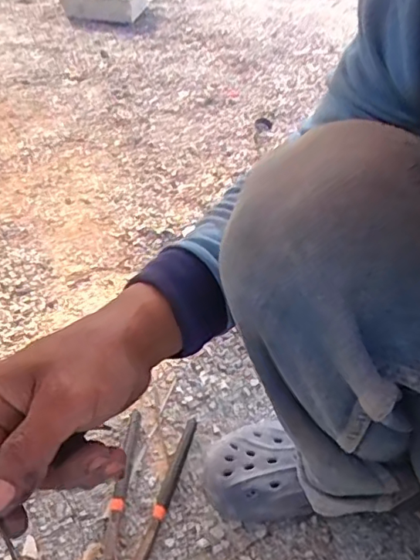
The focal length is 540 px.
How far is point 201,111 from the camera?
1.29 m

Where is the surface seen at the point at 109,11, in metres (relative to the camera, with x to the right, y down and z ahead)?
(-0.334, -0.887, 1.855)

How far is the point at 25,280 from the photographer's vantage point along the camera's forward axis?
83.6 cm

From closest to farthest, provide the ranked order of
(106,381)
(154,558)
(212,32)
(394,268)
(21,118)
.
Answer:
(394,268) < (106,381) < (154,558) < (21,118) < (212,32)

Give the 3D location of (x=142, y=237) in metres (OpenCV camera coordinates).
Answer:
(-0.113, -0.071, 0.913)

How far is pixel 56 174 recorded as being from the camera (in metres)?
1.05

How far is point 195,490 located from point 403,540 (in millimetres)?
225

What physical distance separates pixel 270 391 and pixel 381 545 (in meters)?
0.31

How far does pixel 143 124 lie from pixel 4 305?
0.59m

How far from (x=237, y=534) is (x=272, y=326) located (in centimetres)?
36.3

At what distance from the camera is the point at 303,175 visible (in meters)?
0.26

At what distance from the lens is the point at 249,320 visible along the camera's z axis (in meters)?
0.28

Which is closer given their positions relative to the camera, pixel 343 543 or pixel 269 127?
pixel 343 543

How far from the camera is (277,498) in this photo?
52.4cm

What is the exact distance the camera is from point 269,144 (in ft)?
3.93

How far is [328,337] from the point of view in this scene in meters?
0.25

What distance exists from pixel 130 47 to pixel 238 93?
15.03 inches

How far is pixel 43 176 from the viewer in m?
1.05

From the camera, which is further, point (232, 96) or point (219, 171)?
point (232, 96)

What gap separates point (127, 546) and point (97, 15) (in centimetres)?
174.8

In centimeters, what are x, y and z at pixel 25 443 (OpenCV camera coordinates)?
(-8.7, 7.7, 25.1)

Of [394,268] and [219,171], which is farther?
[219,171]

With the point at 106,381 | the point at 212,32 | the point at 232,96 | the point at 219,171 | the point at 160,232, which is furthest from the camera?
the point at 212,32
